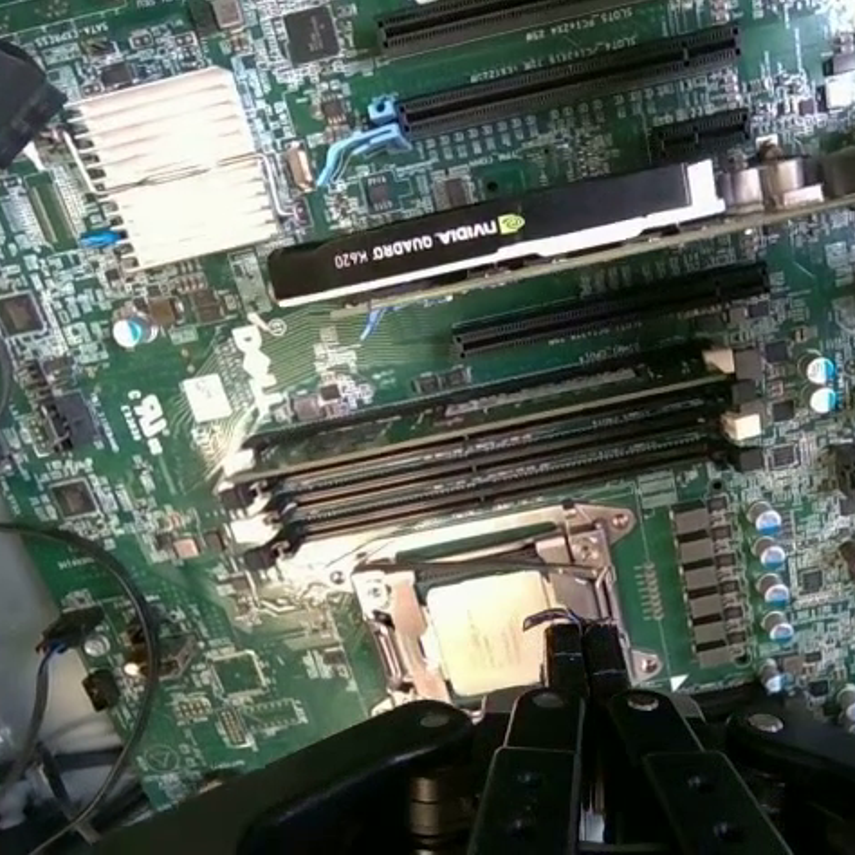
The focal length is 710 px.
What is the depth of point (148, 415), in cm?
21.5
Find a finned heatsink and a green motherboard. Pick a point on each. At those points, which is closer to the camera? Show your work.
Finned heatsink: pixel (166, 147), depth ≈ 18.3 cm
Green motherboard: pixel (125, 439), depth ≈ 21.8 cm
Comparison: 18.3 < 21.8
Closer to the camera: finned heatsink
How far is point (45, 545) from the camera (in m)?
0.228
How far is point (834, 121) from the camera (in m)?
0.191
